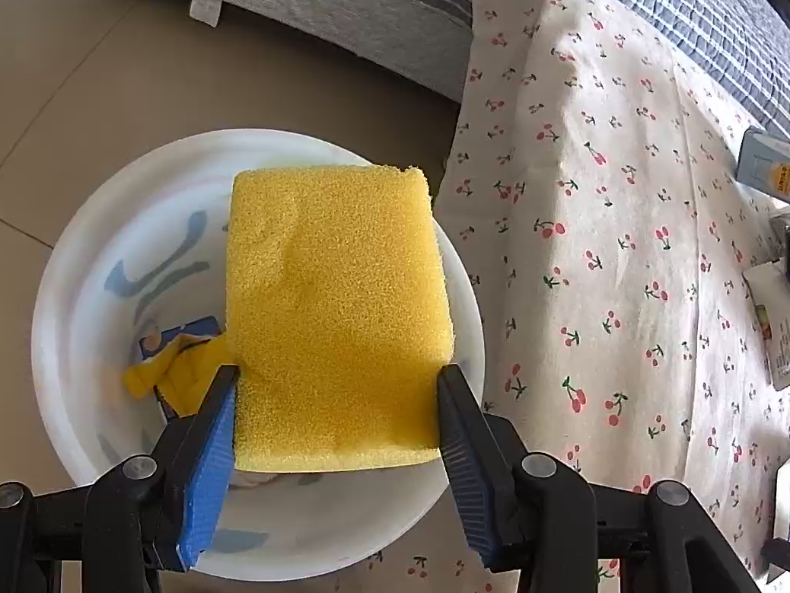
[request] In the camera's image, would moving the yellow wrapper straight to the left head it toward the yellow sponge?
[reply] no
[request] If the robot visits the yellow sponge first and then the yellow wrapper, which way does it travel between them, left or right?
[reply] left
[request] Would the yellow sponge need a longer hook than the yellow wrapper to pull it in to the camera?
[reply] no
[request] Panning which way, right or left, would carry the white plastic basin at 81,277 out of view before it ever reaches the centre?
[reply] right
[request] Suppose the lens is sharp at the distance of the yellow wrapper. Is the yellow sponge blurry from being in front of the focus or behind the focus?
[reply] in front of the focus
